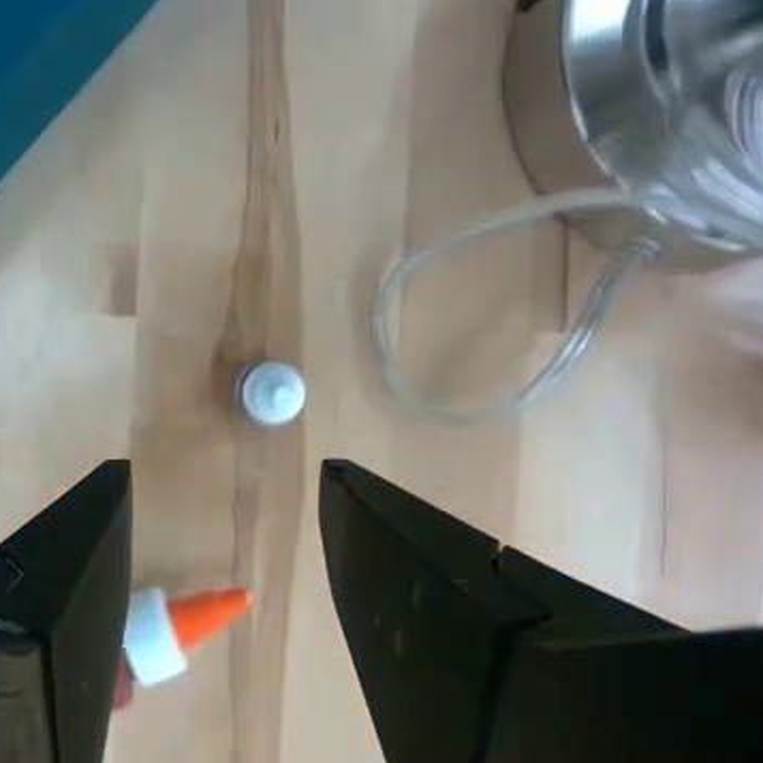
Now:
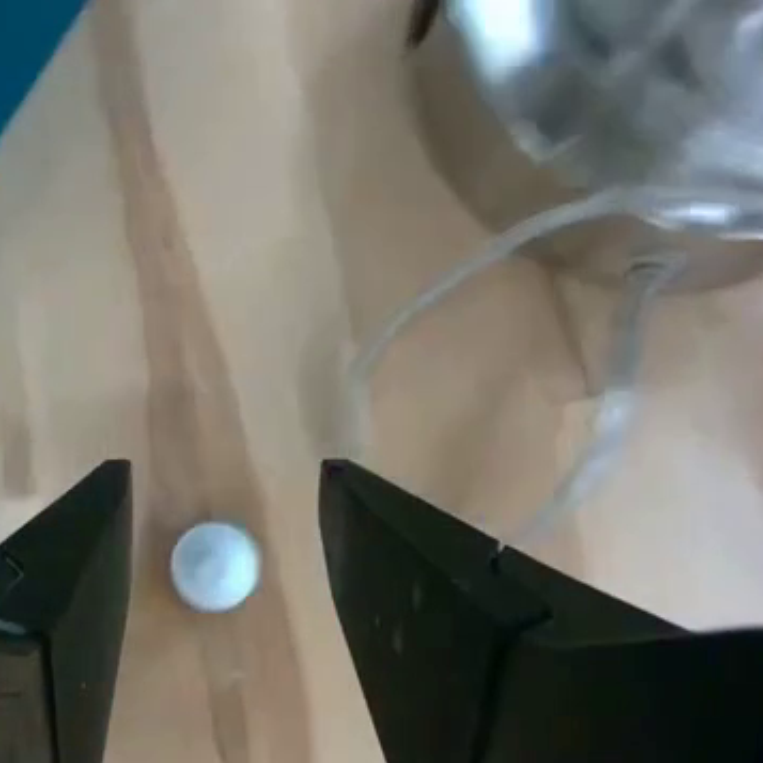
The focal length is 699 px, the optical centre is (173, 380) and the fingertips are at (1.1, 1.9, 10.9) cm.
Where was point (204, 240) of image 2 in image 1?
[303, 140]
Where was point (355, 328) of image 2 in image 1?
[407, 239]
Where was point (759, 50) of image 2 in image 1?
out of view
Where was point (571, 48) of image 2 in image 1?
[641, 55]
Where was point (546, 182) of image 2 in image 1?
[585, 159]
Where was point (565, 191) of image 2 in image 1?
[598, 173]
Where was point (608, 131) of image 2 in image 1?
[645, 136]
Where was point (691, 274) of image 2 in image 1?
[663, 258]
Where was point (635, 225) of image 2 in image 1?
[639, 213]
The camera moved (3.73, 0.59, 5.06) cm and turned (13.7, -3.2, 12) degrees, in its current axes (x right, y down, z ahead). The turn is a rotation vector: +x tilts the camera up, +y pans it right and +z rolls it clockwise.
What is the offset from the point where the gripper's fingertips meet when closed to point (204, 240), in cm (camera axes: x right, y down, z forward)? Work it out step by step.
Match in image 1: (303, 140)
Lens distortion: small
With the camera's turn undone = (303, 140) rotated by (-13.7, 3.2, -12) degrees = (302, 289)
Disparity in x = 302 - 204 = 98 px
Pixels from centre = 302 - 173 = 129 px
Depth = (focal length * move right - pixels from centre * move ahead) / disparity = (699 * 3.73 - 129 * 5.06) / 98 = (2607.27 - 652.74) / 98 = 1954.53 / 98 = 19.9 cm
Right of the camera = (x - centre x) * depth / focal length = (204 - 173) * 19.9 / 699 = 0.9 cm
Down from the camera = (y - centre y) * depth / focal length = (240 - 380) * 19.9 / 699 = -4.0 cm
From the fingertips = (right, down, depth) - fingertips = (0.9, -4.0, 19.9) - (1.1, 1.9, 10.9) = (-0.2, -5.9, 9.0) cm
Between the fingers? no
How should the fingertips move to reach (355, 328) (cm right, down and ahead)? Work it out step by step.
Match in image 1: (407, 239)
Lens distortion: small
With the camera's turn undone = (407, 239) rotated by (-13.7, 3.2, -12) degrees = (427, 357)
Disparity in x = 427 - 355 = 72 px
Pixels from centre = 427 - 173 = 254 px
Depth = (focal length * move right - pixels from centre * move ahead) / disparity = (699 * 3.73 - 254 * 5.06) / 72 = (2607.27 - 1285.24) / 72 = 1322.03 / 72 = 18.4 cm
Right of the camera = (x - centre x) * depth / focal length = (355 - 173) * 18.4 / 699 = 4.8 cm
Down from the camera = (y - centre y) * depth / focal length = (328 - 380) * 18.4 / 699 = -1.4 cm
From the fingertips = (right, down, depth) - fingertips = (4.8, -1.4, 18.4) - (1.1, 1.9, 10.9) = (3.7, -3.3, 7.5) cm
Between the fingers? no
